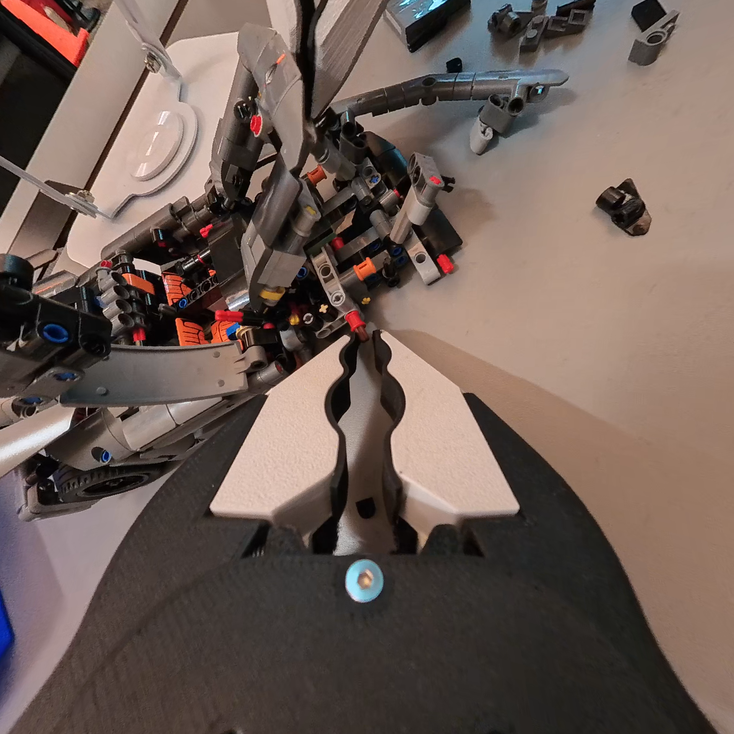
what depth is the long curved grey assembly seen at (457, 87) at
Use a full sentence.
The distance from the camera to the long curved grey assembly seen at (457, 87) is 0.143 meters.
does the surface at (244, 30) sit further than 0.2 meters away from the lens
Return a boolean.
False
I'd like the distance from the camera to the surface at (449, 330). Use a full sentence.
In camera coordinates, the surface at (449, 330) has a depth of 0.142 meters.
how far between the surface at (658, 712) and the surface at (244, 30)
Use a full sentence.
The 3D distance between the surface at (658, 712) and the surface at (244, 30) comes to 0.185 meters.
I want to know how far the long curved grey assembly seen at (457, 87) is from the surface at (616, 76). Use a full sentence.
The straight-line distance between the long curved grey assembly seen at (457, 87) and the surface at (616, 76) is 0.070 meters.
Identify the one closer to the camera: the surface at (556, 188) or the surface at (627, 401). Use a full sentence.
Between the surface at (556, 188) and the surface at (627, 401), the one closer to the camera is the surface at (627, 401).
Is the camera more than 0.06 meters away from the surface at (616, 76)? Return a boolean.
True
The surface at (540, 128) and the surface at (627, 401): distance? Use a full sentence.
As the crow flies, the surface at (540, 128) to the surface at (627, 401) is 0.130 meters.
